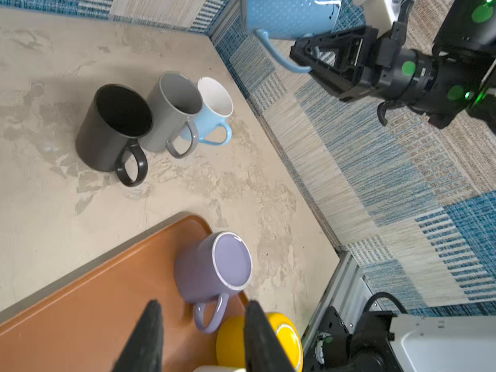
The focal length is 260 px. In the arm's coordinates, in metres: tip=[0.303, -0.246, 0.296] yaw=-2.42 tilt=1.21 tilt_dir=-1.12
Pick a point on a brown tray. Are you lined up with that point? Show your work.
Brown tray: pixel (41, 361)
Going straight down, the gripper lands at: (59, 363)
Offset right in the picture ≈ -0.016 m
Offset up in the picture ≈ 0.000 m
Picture right, in the arm's axes = (cos(yaw), sin(yaw)) = (cos(-2.42), sin(-2.42)) = (-0.751, -0.661)
Picture up, in the arm's axes = (-sin(yaw), cos(yaw)) = (0.661, -0.751)
Move = offset right * picture right + offset up * picture up = -0.016 * (-0.751, -0.661) + 0.000 * (0.661, -0.751) = (0.012, 0.011) m
Goal = tip + move = (0.303, -0.246) + (0.012, 0.011) = (0.315, -0.235) m
Distance to move = sqrt(0.012^2 + 0.011^2) = 0.016 m
Lined up (within 0.02 m)? 0.016 < 0.02, so yes
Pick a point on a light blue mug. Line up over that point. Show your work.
Light blue mug: pixel (291, 6)
Going straight down, the gripper lands at: (59, 363)
Offset right in the picture ≈ 0.090 m
Offset up in the picture ≈ 0.293 m
Picture right, in the arm's axes = (cos(yaw), sin(yaw)) = (cos(-2.42), sin(-2.42)) = (-0.751, -0.661)
Picture up, in the arm's axes = (-sin(yaw), cos(yaw)) = (0.661, -0.751)
Move = offset right * picture right + offset up * picture up = 0.090 * (-0.751, -0.661) + 0.293 * (0.661, -0.751) = (0.126, -0.280) m
Goal = tip + move = (0.303, -0.246) + (0.126, -0.280) = (0.429, -0.526) m
Distance to move = sqrt(0.126^2 + (-0.280)^2) = 0.307 m
Lined up before moving (within 0.02 m)? 0.307 >= 0.02, so no
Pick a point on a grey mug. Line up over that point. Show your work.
Grey mug: pixel (176, 93)
Going straight down, the gripper lands at: (59, 363)
Offset right in the picture ≈ 0.056 m
Offset up in the picture ≈ 0.348 m
Picture right, in the arm's axes = (cos(yaw), sin(yaw)) = (cos(-2.42), sin(-2.42)) = (-0.751, -0.661)
Picture up, in the arm's axes = (-sin(yaw), cos(yaw)) = (0.661, -0.751)
Move = offset right * picture right + offset up * picture up = 0.056 * (-0.751, -0.661) + 0.348 * (0.661, -0.751) = (0.188, -0.298) m
Goal = tip + move = (0.303, -0.246) + (0.188, -0.298) = (0.491, -0.544) m
Distance to move = sqrt(0.188^2 + (-0.298)^2) = 0.352 m
Lined up before moving (within 0.02 m)? 0.352 >= 0.02, so no
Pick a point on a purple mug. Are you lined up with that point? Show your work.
Purple mug: pixel (213, 265)
Going straight down, the gripper lands at: (59, 363)
Offset right in the picture ≈ 0.136 m
Offset up in the picture ≈ 0.094 m
Picture right, in the arm's axes = (cos(yaw), sin(yaw)) = (cos(-2.42), sin(-2.42)) = (-0.751, -0.661)
Picture up, in the arm's axes = (-sin(yaw), cos(yaw)) = (0.661, -0.751)
Move = offset right * picture right + offset up * picture up = 0.136 * (-0.751, -0.661) + 0.094 * (0.661, -0.751) = (-0.040, -0.160) m
Goal = tip + move = (0.303, -0.246) + (-0.040, -0.160) = (0.263, -0.406) m
Distance to move = sqrt((-0.040)^2 + (-0.160)^2) = 0.165 m
Lined up (within 0.02 m)? 0.165 >= 0.02, so no
